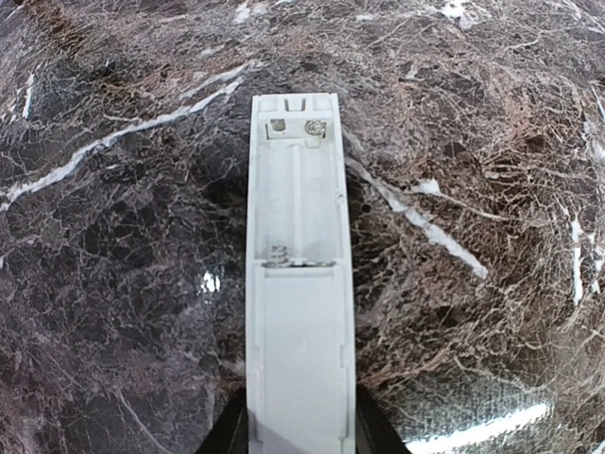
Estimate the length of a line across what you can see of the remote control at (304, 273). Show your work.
True size: about 2.9 cm
Edge pixels: (244, 274), (351, 273)
Size in pixels = sqrt((351 - 244)^2 + (274 - 273)^2) = 107 px
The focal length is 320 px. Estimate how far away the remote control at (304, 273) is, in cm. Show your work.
Depth = focal length * true size / size in pixels = 320 * 2.9 / 107 = 8.7 cm
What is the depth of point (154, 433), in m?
0.108
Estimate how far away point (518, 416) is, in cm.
9.8
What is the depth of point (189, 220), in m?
0.124
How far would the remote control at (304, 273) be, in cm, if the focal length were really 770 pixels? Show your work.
Depth = focal length * true size / size in pixels = 770 * 2.9 / 107 = 20.9 cm
